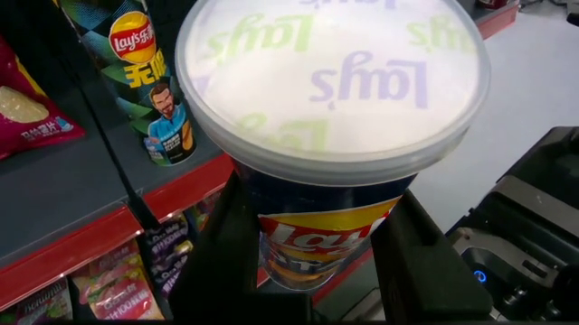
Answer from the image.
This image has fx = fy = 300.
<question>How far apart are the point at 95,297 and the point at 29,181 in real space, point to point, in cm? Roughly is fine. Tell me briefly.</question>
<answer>Taking depth into account, the point at 95,297 and the point at 29,181 are 39 centimetres apart.</answer>
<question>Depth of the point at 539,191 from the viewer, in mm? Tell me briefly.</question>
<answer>Measured from the camera, the point at 539,191 is 433 millimetres away.</answer>
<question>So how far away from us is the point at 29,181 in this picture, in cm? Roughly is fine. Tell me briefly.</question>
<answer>The depth of the point at 29,181 is 35 centimetres.</answer>
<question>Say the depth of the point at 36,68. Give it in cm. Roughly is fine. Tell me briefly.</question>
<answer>In camera coordinates, the point at 36,68 has a depth of 45 centimetres.</answer>
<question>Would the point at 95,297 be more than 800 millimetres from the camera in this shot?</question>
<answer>No.</answer>
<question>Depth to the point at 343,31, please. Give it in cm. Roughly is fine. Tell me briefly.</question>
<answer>The estimated depth of the point at 343,31 from the camera is 7 centimetres.</answer>
